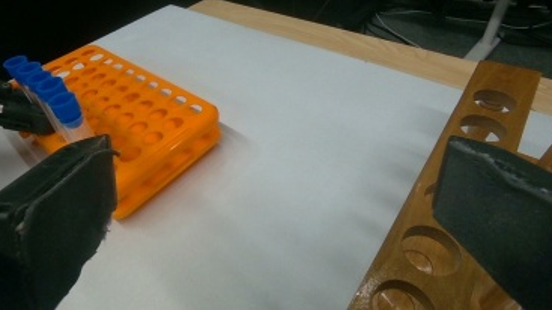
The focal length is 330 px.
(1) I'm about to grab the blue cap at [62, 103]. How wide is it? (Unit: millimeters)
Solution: 15 millimeters
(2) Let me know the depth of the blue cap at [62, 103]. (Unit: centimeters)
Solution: 20.5 centimeters
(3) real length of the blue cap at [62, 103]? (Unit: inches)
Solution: 0.9 inches
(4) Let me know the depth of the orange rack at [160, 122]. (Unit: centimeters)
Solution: 28.5 centimeters
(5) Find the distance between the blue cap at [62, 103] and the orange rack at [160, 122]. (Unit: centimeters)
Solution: 9.1 centimeters
